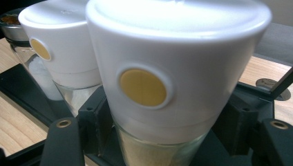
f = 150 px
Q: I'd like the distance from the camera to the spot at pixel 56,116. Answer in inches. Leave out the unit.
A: 7.1
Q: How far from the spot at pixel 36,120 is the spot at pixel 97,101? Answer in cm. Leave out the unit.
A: 15.8
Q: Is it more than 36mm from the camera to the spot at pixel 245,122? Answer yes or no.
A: Yes.
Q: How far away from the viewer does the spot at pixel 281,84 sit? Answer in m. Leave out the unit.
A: 0.198
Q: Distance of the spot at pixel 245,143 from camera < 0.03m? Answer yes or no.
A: No.
